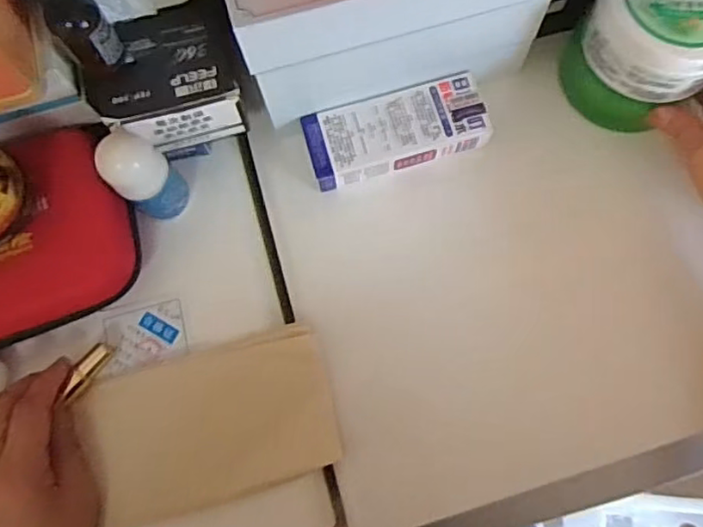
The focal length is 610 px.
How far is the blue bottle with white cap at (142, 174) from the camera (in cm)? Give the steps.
Opposite edges: (100, 139), (184, 212)
True span ≈ 7.7 cm
Span in the image = √((184 − 100)² + (212 − 139)²) = 111 px
Depth = focal length × true span ÷ span in the image = 610 × 7.7 ÷ 111 = 42.3 cm
